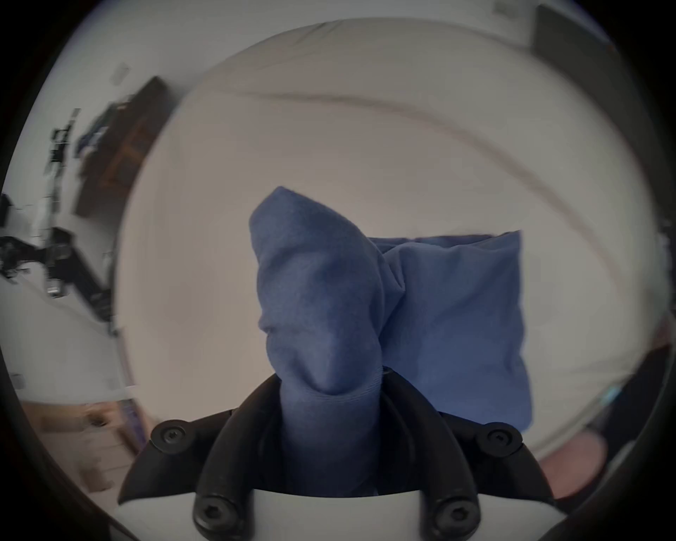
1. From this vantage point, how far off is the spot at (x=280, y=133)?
Roughly 9.2 in from the viewpoint.
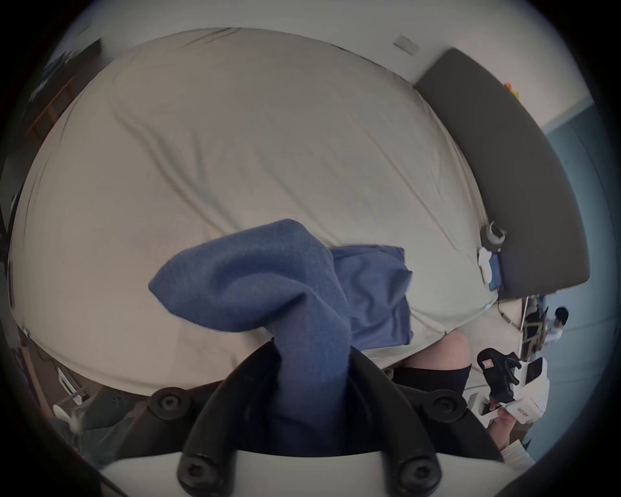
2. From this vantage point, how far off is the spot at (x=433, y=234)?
Roughly 9.7 in from the viewpoint.
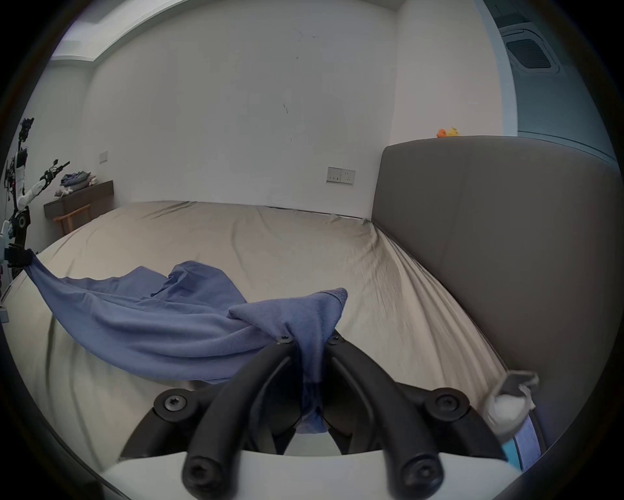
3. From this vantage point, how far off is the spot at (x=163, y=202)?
Roughly 39.4 in from the viewpoint.
